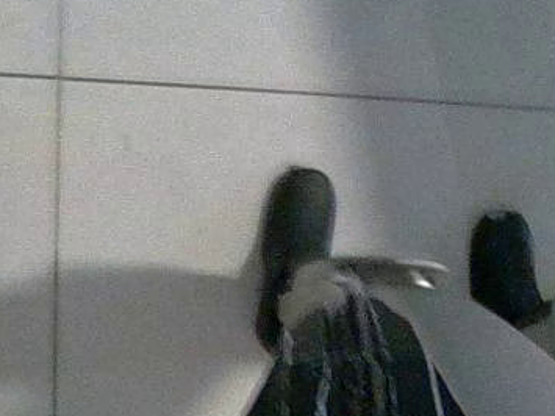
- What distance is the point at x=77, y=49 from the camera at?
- 56.9 cm
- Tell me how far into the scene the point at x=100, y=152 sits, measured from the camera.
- 58.1 cm
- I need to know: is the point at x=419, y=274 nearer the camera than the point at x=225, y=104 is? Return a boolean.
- true
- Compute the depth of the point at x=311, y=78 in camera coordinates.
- 61.8 cm
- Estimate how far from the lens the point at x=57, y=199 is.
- 57.8 cm
